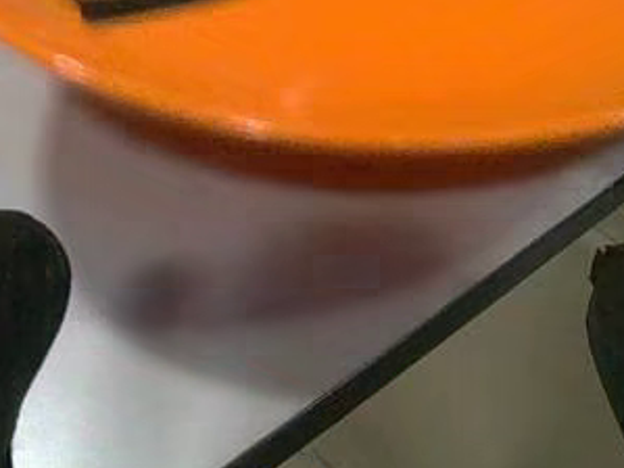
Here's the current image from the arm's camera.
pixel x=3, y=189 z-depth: 23 cm.
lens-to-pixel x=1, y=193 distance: 23 cm.
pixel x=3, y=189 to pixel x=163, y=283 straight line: 6 cm.
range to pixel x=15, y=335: 8 cm.
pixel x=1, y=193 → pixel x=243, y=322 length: 8 cm.
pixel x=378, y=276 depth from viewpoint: 22 cm.
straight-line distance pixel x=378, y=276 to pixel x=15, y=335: 15 cm.
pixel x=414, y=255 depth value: 23 cm.
